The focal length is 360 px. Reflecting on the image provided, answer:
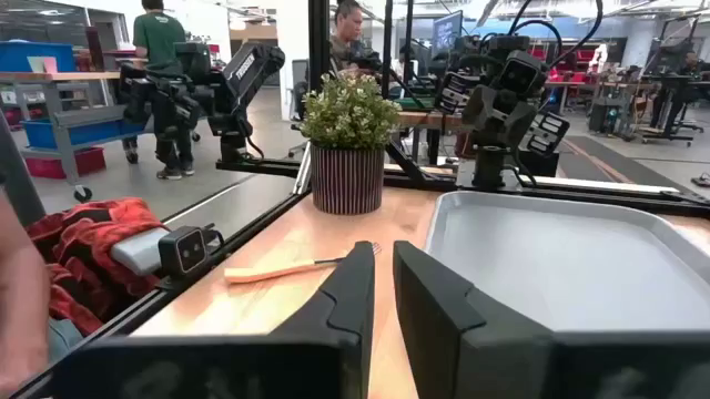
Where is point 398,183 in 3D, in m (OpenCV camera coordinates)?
(0.095, -0.038, 0.785)

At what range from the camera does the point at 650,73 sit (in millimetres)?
4637

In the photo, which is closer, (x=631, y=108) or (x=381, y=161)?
(x=381, y=161)

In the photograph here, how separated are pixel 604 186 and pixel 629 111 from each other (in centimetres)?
535.7

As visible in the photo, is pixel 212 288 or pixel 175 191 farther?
pixel 175 191

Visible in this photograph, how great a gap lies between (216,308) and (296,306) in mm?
84

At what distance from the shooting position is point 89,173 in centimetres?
337.9

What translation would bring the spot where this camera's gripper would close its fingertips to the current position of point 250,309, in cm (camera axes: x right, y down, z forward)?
(-12.1, 9.6, 26.7)

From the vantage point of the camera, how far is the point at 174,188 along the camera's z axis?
3.06 m

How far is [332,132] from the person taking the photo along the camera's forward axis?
1.892 ft

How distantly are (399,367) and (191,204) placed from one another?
108.95 inches

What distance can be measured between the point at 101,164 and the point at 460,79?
12.899 ft

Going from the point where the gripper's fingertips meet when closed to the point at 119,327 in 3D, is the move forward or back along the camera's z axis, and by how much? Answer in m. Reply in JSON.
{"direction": "forward", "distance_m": 0.239}

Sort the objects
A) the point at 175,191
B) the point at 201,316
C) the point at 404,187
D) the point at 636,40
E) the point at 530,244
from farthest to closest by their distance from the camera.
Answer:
the point at 636,40
the point at 175,191
the point at 404,187
the point at 530,244
the point at 201,316

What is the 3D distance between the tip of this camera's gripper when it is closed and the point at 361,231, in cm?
45.8

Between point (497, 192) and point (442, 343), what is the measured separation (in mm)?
680

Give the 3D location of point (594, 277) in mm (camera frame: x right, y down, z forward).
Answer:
(295, 95, 440)

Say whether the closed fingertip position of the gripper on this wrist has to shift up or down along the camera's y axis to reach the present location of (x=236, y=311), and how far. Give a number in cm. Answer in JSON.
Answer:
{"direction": "down", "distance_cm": 9.7}

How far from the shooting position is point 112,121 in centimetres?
321.6

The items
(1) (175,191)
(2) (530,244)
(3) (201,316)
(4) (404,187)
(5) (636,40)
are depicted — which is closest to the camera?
(3) (201,316)

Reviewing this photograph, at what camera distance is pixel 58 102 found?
283.7cm

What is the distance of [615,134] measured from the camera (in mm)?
5057

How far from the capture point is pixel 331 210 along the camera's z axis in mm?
639

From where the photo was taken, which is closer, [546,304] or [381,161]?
[546,304]

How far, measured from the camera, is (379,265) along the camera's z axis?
0.47m

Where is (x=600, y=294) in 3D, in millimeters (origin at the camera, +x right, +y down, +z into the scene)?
(281, 107, 408)

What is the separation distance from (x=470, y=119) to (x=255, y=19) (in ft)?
16.38
